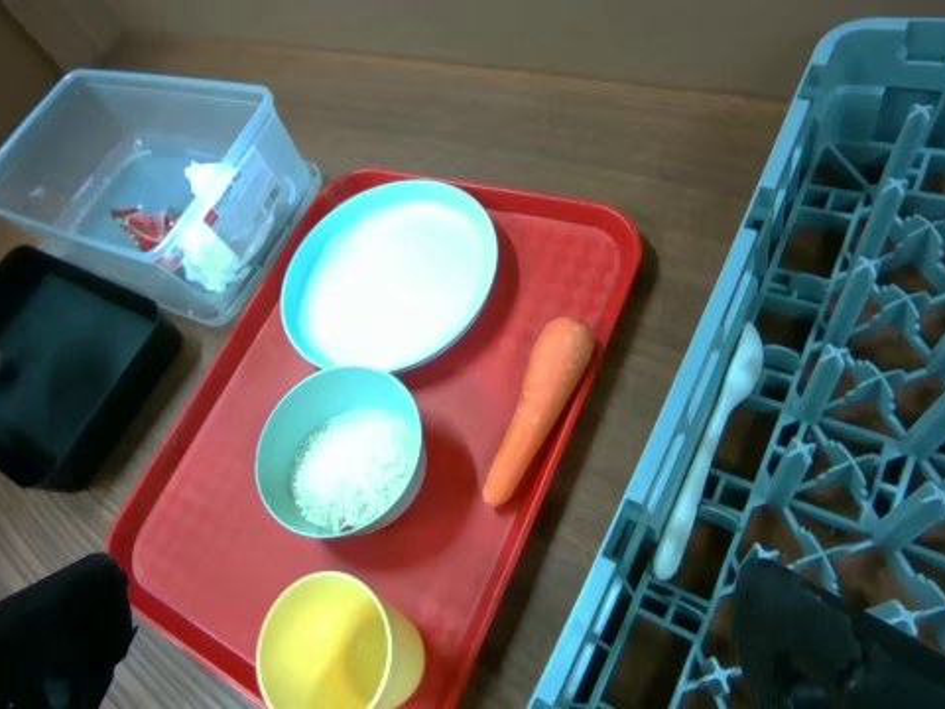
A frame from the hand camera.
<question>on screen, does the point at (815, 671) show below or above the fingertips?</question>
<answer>below</answer>
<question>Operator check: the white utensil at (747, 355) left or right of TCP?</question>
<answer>right</answer>
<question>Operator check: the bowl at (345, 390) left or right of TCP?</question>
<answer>left</answer>
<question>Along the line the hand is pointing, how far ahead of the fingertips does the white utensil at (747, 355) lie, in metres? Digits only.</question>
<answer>0.26</answer>
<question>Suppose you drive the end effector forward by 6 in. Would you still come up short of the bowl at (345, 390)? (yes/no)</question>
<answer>yes</answer>
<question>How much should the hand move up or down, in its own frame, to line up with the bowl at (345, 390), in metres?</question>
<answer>0.14 down</answer>
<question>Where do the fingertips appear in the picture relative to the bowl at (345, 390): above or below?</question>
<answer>below</answer>
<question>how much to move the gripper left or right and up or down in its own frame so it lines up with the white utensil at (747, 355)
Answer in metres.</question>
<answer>0.18 to the right, 0.08 down</answer>
